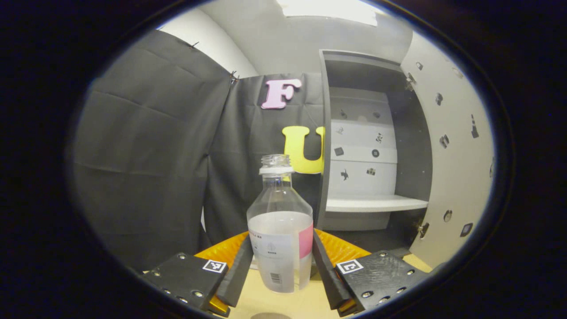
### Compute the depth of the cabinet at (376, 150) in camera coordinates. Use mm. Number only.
576

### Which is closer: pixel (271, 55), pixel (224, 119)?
pixel (224, 119)

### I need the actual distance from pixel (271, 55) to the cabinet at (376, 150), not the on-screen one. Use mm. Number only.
2630

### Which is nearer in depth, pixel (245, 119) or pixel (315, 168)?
pixel (315, 168)

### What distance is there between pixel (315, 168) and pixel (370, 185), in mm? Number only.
323

